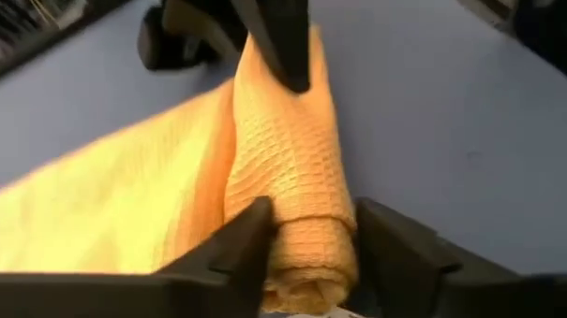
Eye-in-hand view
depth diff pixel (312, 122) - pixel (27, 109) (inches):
-10.1
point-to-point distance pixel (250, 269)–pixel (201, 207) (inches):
2.3
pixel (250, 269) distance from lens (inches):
2.9
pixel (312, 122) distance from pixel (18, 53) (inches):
24.3
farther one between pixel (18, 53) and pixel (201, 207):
pixel (18, 53)
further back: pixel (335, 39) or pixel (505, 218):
pixel (335, 39)
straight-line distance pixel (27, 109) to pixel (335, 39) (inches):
15.8
